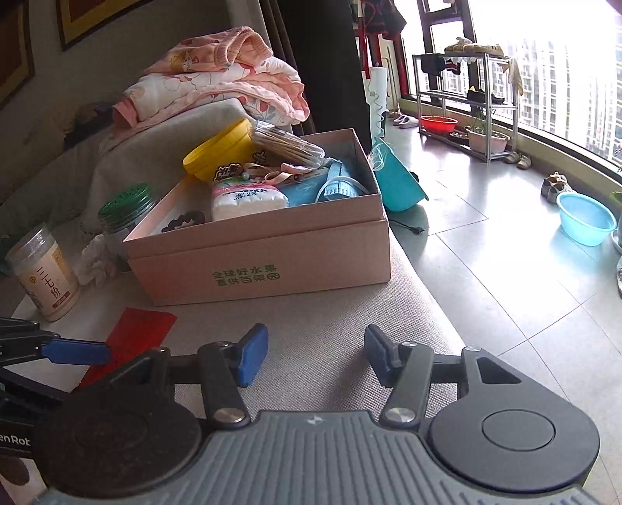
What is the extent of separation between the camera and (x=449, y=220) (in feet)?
3.904

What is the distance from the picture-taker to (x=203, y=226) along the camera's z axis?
181mm

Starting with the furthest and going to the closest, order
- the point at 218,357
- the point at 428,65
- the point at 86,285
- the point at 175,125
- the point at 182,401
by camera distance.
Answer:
1. the point at 428,65
2. the point at 175,125
3. the point at 86,285
4. the point at 182,401
5. the point at 218,357

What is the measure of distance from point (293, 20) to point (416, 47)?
8.749 feet

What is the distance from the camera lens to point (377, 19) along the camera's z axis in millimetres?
994

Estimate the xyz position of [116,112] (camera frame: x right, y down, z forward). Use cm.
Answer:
(-32.0, -24.1, 34.6)

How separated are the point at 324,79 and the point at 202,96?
574 millimetres

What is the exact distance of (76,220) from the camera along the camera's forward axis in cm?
82.8

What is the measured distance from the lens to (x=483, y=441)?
43 millimetres

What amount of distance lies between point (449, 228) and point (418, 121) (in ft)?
5.684

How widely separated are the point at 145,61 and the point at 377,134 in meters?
1.138

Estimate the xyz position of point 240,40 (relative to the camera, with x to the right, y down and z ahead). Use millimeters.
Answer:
(-125, -379, 383)

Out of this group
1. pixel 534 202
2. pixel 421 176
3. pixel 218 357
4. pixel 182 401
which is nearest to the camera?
pixel 218 357

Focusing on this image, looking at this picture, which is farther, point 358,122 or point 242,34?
point 358,122

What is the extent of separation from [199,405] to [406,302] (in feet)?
0.476

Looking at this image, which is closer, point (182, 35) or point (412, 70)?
point (182, 35)

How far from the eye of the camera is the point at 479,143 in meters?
1.659

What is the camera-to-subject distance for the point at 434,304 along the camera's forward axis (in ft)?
0.579

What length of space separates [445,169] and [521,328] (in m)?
1.255

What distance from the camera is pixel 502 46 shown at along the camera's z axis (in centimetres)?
119.7

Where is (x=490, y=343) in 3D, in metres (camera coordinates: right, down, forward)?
(0.500, 0.233, 0.687)

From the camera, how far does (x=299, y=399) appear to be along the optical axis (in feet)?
0.470

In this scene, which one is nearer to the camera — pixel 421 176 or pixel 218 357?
pixel 218 357
